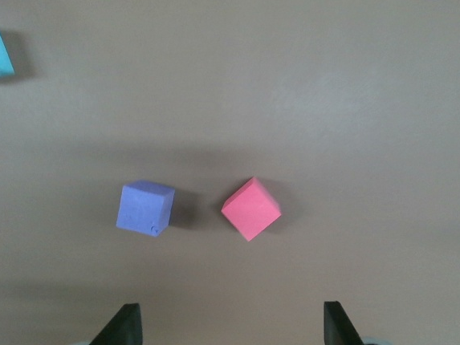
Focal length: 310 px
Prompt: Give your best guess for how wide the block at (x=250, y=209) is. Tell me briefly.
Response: About 6.6 cm across.

